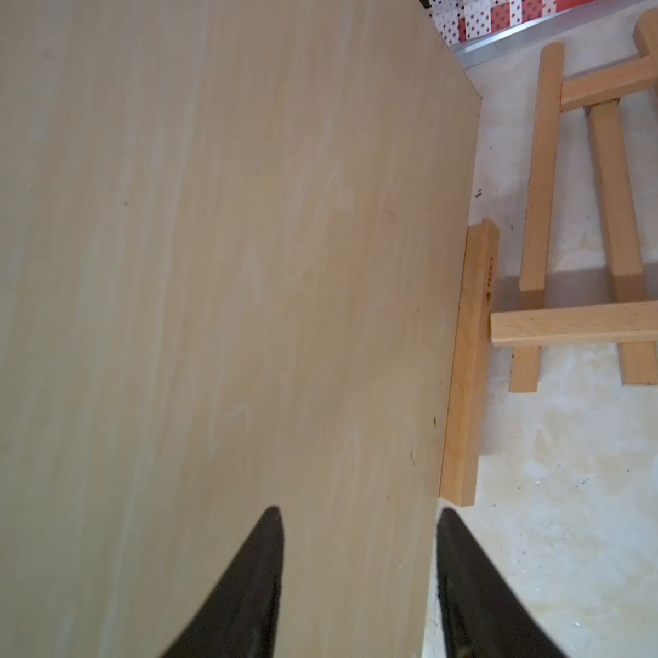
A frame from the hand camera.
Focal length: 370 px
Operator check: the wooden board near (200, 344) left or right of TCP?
left
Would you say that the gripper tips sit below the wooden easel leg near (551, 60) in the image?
yes
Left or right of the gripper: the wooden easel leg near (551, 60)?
right
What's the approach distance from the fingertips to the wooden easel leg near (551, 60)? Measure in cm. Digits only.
31.3
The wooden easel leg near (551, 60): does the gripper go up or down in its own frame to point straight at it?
up
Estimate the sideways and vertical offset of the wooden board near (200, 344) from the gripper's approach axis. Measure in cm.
5.7 left, then 2.1 up
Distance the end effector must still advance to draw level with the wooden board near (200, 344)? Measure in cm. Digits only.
5.6
